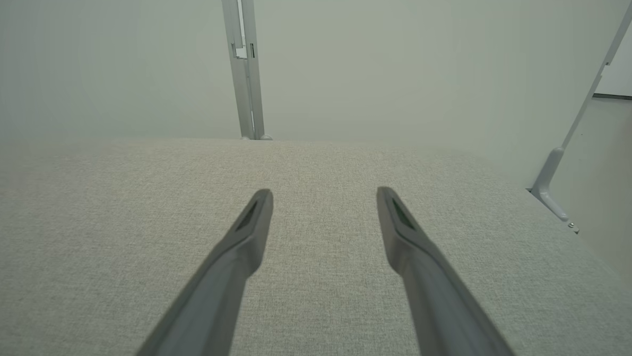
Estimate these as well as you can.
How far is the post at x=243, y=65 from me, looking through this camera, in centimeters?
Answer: ~71.5 centimeters
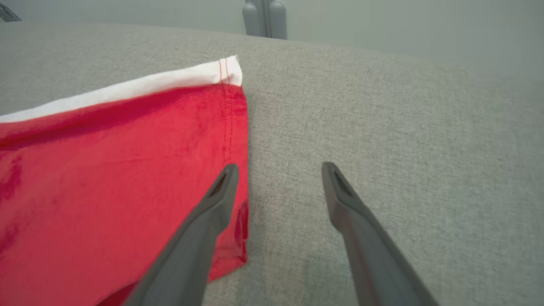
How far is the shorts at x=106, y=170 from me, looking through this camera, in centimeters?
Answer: ~14.6 centimeters
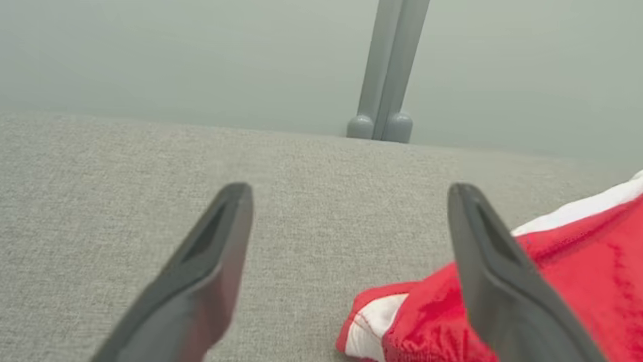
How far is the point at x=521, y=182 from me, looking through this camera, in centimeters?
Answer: ~39.3 centimeters
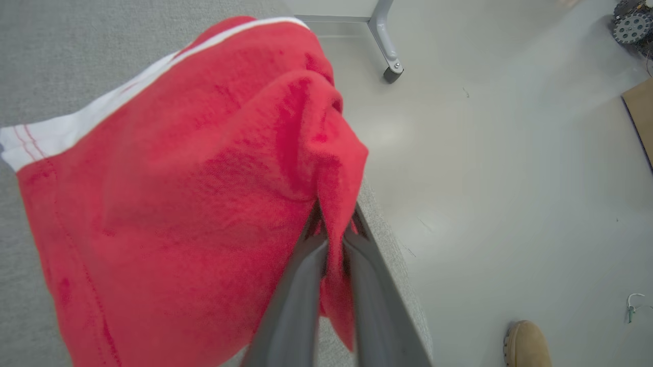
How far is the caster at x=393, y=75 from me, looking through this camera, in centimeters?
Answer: ~78.1 centimeters
